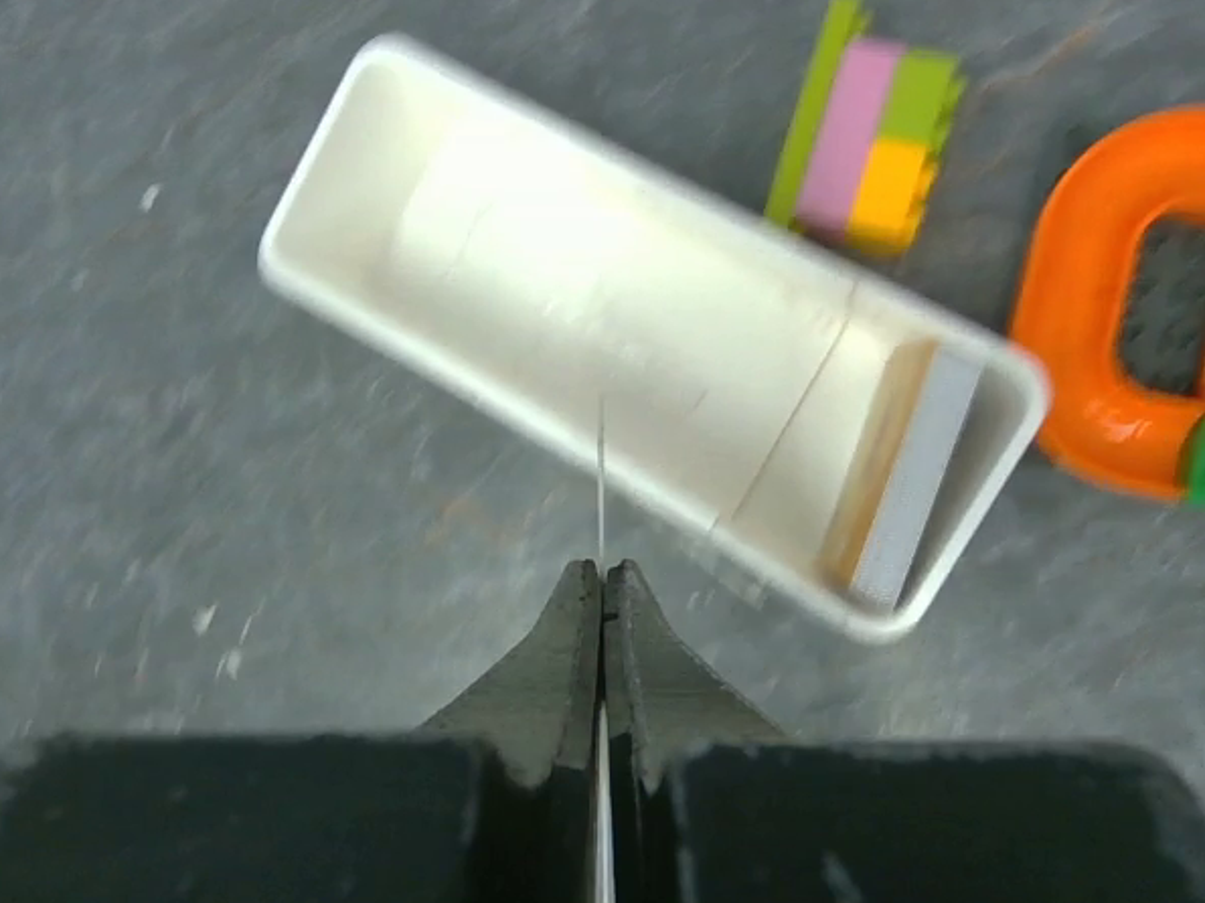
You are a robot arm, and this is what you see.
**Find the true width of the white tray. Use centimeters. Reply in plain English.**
A grasp on the white tray requires a jaw opening of about 10.3 cm.

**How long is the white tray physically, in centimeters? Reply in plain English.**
The estimate for the length of the white tray is 27.2 cm.

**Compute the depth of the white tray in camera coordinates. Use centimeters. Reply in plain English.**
From the viewpoint of this photo, the white tray is 36.9 cm away.

